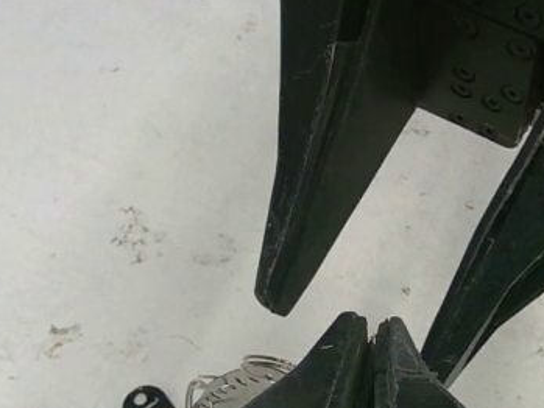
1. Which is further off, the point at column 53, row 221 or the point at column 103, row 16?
The point at column 103, row 16
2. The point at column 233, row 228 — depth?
Around 0.409 meters
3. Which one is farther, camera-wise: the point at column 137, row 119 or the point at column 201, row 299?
The point at column 137, row 119
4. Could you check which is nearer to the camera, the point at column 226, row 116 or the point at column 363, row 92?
The point at column 363, row 92
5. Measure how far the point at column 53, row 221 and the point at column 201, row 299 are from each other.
Around 0.096 meters
